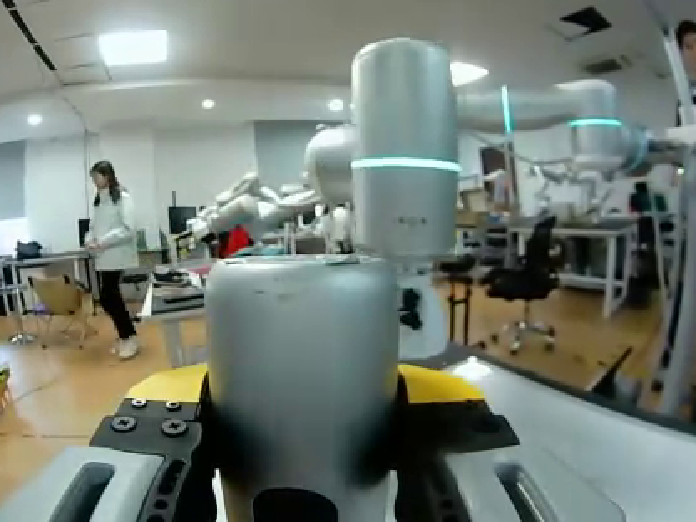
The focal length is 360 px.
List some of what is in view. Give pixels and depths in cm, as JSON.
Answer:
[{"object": "inspection probe", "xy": [303, 457], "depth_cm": 7.7}]

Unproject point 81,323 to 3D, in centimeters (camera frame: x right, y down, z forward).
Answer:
(-283.8, 78.7, 301.0)

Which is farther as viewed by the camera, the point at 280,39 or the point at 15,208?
the point at 15,208

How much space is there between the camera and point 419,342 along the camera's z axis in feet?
0.992

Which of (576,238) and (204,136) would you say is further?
(204,136)

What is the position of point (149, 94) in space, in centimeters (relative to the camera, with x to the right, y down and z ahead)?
(-218.6, -181.2, 316.3)

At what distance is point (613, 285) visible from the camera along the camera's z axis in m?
2.456

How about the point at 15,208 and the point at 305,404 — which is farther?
the point at 15,208

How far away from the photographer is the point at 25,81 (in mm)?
1998

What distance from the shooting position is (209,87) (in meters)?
3.376

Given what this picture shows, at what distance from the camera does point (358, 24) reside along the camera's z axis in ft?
8.297

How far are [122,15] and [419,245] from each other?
278.1 cm

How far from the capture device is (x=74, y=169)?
11.772ft

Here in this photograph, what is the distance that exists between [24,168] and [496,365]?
5456 millimetres

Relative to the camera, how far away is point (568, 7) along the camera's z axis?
1984 mm

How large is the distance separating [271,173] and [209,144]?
0.972 meters

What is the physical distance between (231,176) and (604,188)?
4565 millimetres

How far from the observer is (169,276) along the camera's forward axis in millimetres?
1464
